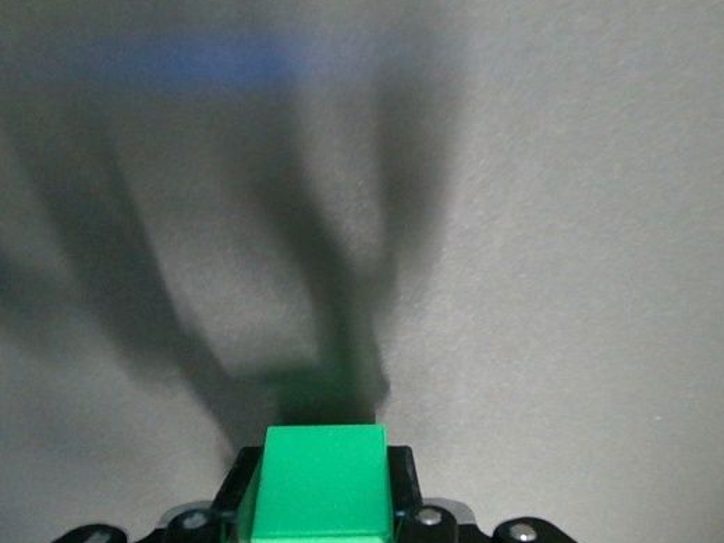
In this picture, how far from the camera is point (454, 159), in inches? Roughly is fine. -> Looks like 5 in.
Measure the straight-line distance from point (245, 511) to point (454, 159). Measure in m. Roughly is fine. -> About 0.10 m, straight-line.
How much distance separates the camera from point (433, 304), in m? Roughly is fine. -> I'd estimate 0.15 m.
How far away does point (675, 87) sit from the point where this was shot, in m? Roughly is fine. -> Somewhere near 0.12 m.
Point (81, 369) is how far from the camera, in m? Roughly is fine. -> 0.15 m.
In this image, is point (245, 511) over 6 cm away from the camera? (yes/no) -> Yes.
